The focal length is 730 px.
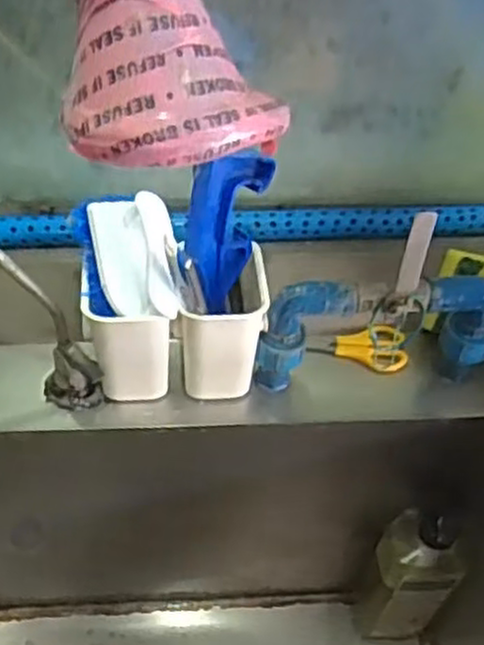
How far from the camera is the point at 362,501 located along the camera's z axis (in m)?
0.920

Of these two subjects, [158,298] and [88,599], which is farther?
[88,599]

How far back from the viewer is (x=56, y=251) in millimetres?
668

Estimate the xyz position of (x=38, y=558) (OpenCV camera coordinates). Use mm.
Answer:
(-282, 325, 969)

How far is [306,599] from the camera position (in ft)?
3.053

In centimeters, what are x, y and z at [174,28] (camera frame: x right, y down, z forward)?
(-1.9, -7.9, 21.1)

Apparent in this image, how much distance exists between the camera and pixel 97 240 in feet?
1.828

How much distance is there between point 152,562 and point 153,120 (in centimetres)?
81.3

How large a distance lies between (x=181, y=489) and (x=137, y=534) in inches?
3.32

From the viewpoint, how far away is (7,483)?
101.8 centimetres

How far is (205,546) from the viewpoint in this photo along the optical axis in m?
0.931

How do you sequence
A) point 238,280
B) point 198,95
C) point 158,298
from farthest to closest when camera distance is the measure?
point 238,280 → point 158,298 → point 198,95

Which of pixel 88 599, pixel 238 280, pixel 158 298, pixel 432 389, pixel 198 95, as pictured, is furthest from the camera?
pixel 88 599

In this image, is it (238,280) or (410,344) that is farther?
(410,344)

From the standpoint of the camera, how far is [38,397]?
2.112ft

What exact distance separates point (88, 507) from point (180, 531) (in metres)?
0.123

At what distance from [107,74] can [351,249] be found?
0.489m

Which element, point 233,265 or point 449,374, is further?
point 449,374

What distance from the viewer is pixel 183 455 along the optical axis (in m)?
0.936

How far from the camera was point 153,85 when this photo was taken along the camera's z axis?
21.0 centimetres

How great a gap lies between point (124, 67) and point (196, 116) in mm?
23

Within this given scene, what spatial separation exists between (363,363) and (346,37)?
273 mm

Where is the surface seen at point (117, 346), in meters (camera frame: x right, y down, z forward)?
(-0.099, 0.020, 0.578)
